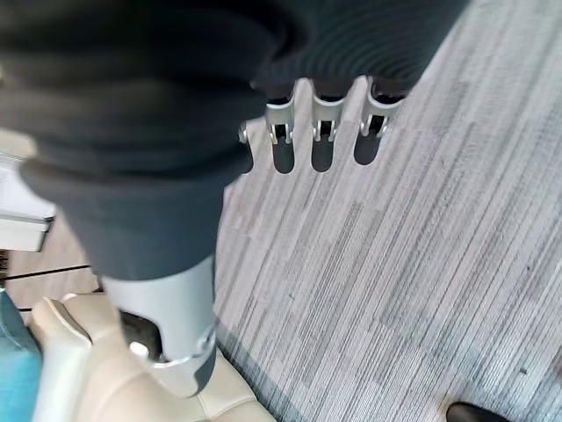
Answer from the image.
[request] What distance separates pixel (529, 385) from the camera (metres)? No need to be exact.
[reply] Roughly 0.45 metres
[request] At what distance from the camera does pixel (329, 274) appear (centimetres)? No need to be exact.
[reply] Roughly 71 centimetres
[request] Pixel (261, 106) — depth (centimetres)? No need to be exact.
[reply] Roughly 6 centimetres
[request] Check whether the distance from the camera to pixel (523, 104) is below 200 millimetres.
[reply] No
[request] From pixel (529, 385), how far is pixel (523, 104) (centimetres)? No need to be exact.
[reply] Roughly 48 centimetres
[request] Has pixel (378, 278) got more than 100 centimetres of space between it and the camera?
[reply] No
